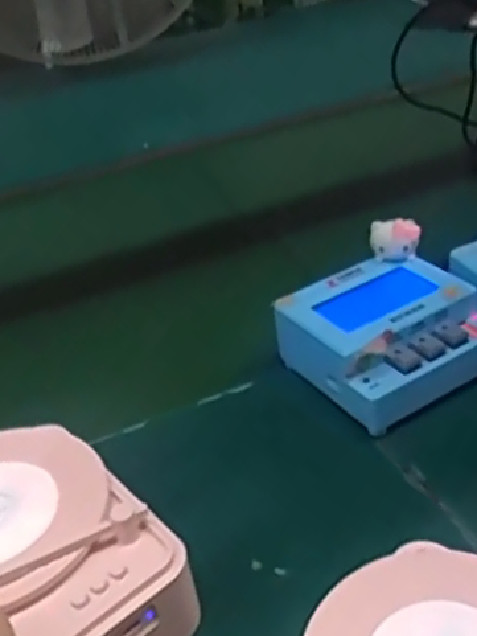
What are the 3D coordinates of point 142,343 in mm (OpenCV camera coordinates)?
(-62, 16, 526)

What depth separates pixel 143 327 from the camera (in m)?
0.537

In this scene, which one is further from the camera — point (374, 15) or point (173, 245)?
point (374, 15)

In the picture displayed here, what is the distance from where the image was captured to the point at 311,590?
372 millimetres

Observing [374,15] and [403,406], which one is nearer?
[403,406]

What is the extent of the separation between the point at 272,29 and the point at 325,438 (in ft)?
3.885

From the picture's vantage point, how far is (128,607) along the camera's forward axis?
334mm

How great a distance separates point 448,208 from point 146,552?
48.6 centimetres

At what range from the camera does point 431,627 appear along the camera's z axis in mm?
297

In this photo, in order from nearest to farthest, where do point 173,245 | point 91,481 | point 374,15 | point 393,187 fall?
point 91,481, point 173,245, point 393,187, point 374,15

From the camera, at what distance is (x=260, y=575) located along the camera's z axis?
0.386 m

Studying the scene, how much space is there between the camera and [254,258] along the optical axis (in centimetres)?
61.8

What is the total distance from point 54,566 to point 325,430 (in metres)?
0.175

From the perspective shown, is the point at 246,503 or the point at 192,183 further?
the point at 192,183

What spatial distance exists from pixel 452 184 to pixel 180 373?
0.366 meters

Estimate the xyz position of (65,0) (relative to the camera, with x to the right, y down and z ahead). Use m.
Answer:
(-0.248, -0.454, 1.124)

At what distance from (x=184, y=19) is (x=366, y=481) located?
161.0 centimetres

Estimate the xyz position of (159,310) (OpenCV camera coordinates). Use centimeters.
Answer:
(-5.3, -0.6, 54.7)

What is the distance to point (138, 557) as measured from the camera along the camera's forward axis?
1.143ft

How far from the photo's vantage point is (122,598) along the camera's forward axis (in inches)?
13.18

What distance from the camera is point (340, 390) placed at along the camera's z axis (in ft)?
1.508

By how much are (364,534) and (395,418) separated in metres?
0.072

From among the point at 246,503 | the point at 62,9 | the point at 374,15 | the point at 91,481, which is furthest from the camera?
the point at 374,15
